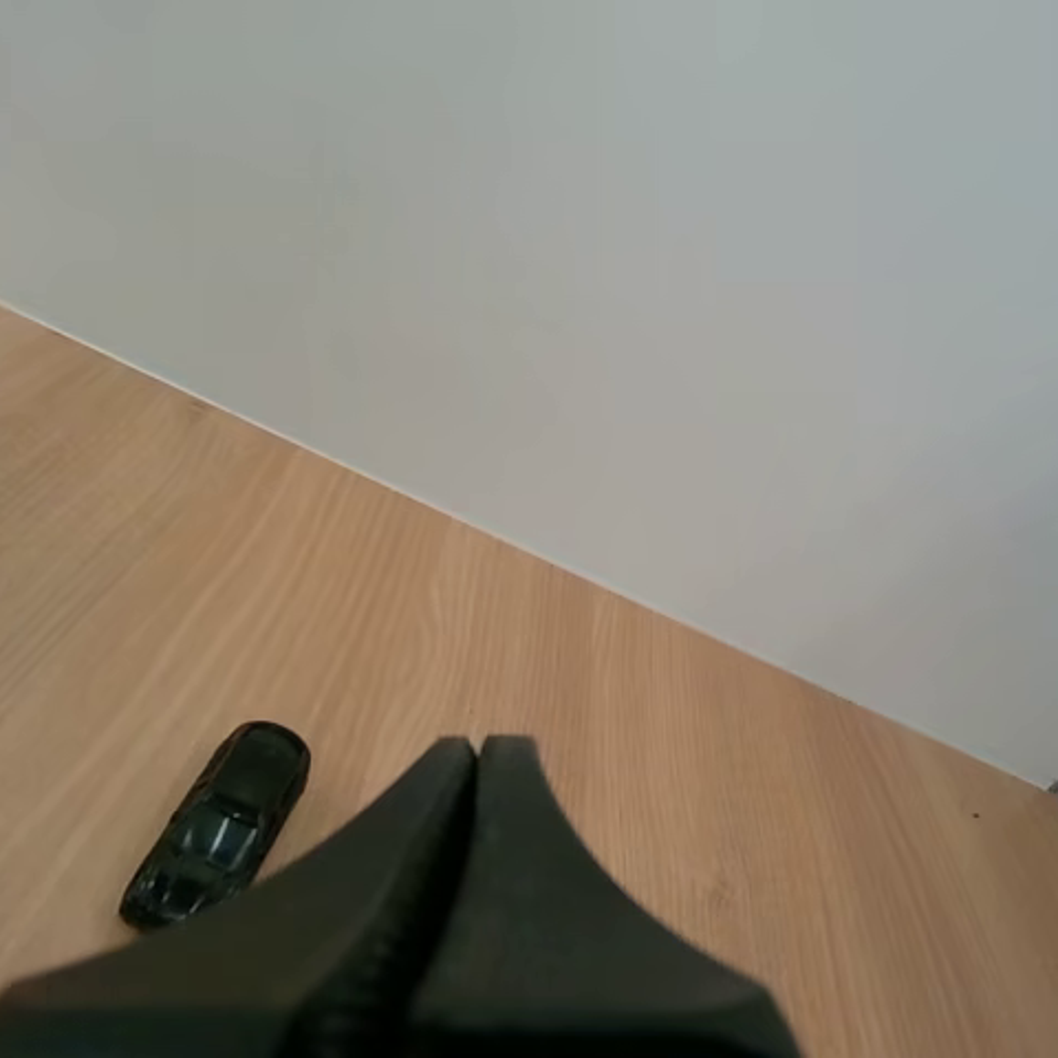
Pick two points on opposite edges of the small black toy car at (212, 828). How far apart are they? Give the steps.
Actual span ≈ 2.7 cm
Endpoints: (178, 807), (262, 860)
Span in pixels = √((262 - 178)² + (860 - 807)²) = 99 px
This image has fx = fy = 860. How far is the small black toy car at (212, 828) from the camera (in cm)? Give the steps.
Distance = focal length · actual span / span in pixels = 860 · 2.7 / 99 = 23.5 cm
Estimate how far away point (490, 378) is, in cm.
40.2
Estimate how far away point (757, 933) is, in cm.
32.6
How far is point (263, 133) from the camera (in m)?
0.345
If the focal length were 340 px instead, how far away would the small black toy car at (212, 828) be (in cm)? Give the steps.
Distance = focal length · actual span / span in pixels = 340 · 2.7 / 99 = 9.3 cm
